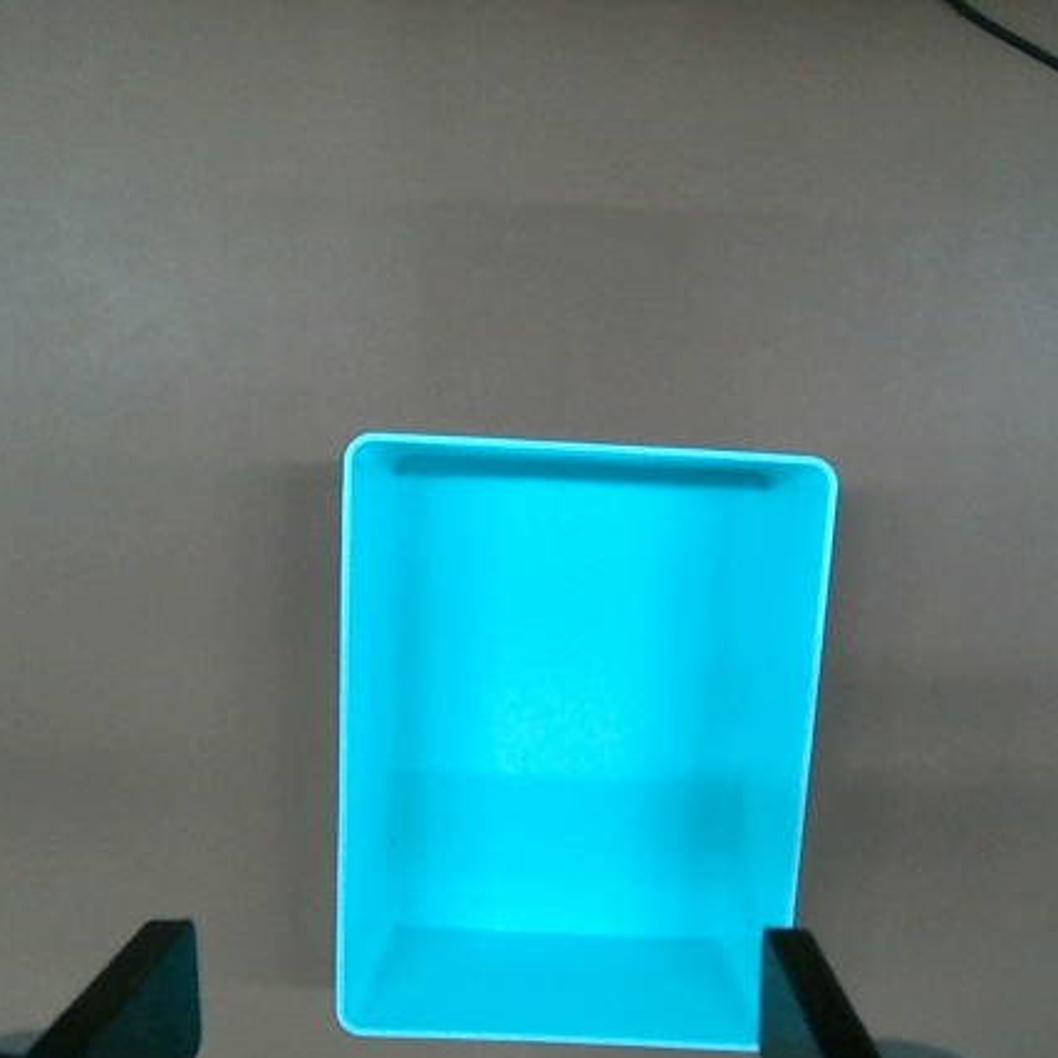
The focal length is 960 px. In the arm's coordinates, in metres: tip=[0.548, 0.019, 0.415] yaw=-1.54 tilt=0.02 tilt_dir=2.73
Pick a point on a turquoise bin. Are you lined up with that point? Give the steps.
Turquoise bin: pixel (581, 625)
Spot straight below the gripper: (531, 614)
Gap right in the image ≈ 0.027 m
Gap up in the image ≈ -0.007 m
Image right, in the arm's axes = (cos(yaw), sin(yaw)) = (cos(-1.54), sin(-1.54)) = (0.031, -1.000)
Image up, in the arm's axes = (-sin(yaw), cos(yaw)) = (1.000, 0.031)
Move = gap right * image right + gap up * image up = 0.027 * (0.031, -1.000) + (-0.007) * (1.000, 0.031) = (-0.006, -0.027) m
Target = tip + move = (0.548, 0.019) + (-0.006, -0.027) = (0.542, -0.008) m
Length of the move = sqrt((-0.006)^2 + (-0.027)^2) = 0.028 m
Lined up (within 0.02 m)? 0.028 >= 0.02, so no
